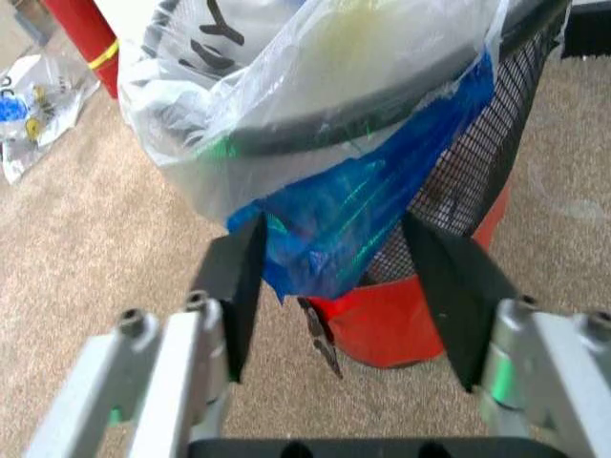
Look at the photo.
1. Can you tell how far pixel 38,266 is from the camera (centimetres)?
It's roughly 60.9cm from the lens.
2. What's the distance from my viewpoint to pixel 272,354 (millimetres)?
359mm from the camera.
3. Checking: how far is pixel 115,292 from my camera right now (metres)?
0.500m, roughly.
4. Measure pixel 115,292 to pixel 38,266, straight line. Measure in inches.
About 9.6in apart.
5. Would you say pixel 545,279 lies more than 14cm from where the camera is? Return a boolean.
true
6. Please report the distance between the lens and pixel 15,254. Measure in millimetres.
660mm or so.
